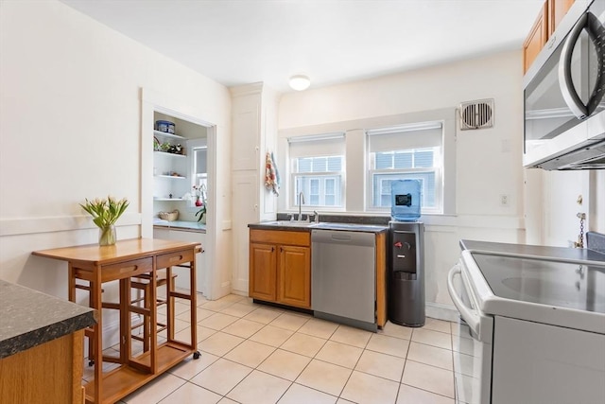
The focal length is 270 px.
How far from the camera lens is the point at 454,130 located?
2.75 metres

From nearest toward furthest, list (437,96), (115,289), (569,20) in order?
1. (569,20)
2. (115,289)
3. (437,96)

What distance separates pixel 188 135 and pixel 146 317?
9.92 feet

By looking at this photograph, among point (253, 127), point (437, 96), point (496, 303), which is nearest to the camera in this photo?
point (496, 303)

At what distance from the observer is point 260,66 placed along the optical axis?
290cm

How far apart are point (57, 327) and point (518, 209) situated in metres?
3.18

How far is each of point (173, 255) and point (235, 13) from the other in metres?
1.85

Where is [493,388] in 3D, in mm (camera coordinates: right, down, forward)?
(510, 496, 732)

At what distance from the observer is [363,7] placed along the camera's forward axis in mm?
1973

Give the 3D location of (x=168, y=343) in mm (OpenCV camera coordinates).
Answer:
(-1059, 1123, 2178)

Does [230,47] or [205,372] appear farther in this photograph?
[230,47]

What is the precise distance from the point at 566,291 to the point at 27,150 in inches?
112

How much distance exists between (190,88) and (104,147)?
1.14 m

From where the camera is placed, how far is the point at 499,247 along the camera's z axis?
1579 millimetres

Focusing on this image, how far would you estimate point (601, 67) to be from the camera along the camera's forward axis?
0.79 m

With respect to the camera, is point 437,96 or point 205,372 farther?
point 437,96

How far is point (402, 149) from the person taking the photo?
3.08 m

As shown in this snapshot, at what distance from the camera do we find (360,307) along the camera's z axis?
255cm

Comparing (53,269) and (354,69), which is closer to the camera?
(53,269)

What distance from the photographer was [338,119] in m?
3.29

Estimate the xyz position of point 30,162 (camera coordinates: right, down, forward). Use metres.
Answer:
(-1.78, -0.26, 1.80)

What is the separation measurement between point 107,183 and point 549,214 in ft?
11.6

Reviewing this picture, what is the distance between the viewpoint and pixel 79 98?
205cm
